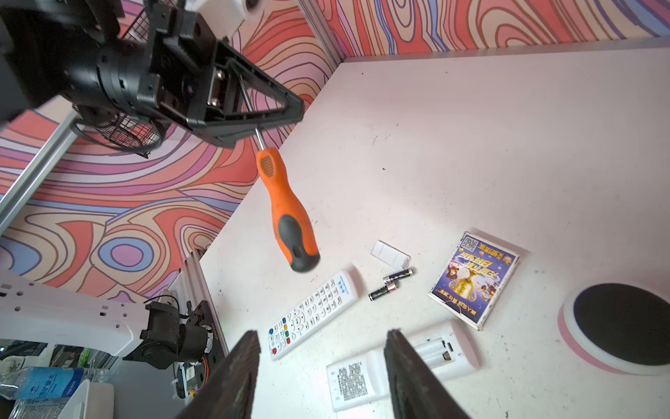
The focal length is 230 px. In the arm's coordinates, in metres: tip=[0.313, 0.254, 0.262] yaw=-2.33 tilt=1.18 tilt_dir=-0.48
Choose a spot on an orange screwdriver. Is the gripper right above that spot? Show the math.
Orange screwdriver: at (294, 232)
Where the gripper would land: (439, 372)
Offset right in the image ≈ -0.042 m
Offset up in the image ≈ 0.076 m
Image right, in the arm's axes = (cos(yaw), sin(yaw)) = (cos(-2.33), sin(-2.33)) = (-0.688, -0.725)
Image up, in the arm's axes = (-sin(yaw), cos(yaw)) = (0.725, -0.688)
Move = offset right × image right + offset up × image up = -0.042 × (-0.688, -0.725) + 0.076 × (0.725, -0.688) = (0.084, -0.022) m
Goal = tip + move = (0.313, 0.254) + (0.084, -0.022) = (0.397, 0.232) m
Distance to move = √(0.084² + (-0.022)²) = 0.087 m
Lined up (within 0.02 m)? 0.087 ≥ 0.02, so no
